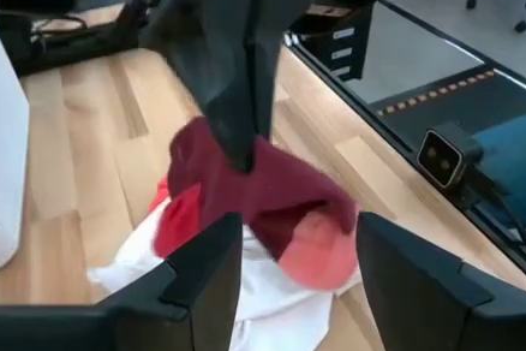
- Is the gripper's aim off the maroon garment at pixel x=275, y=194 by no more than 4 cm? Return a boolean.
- True
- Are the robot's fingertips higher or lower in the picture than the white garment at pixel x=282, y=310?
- Higher.
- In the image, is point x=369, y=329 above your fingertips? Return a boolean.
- False.
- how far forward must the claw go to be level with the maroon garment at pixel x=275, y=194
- 5.8 cm.
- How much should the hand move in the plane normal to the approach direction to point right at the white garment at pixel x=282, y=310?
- 0.1 cm to the right and 14.8 cm down.
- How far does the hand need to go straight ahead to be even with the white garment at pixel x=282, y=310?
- 13.9 cm.
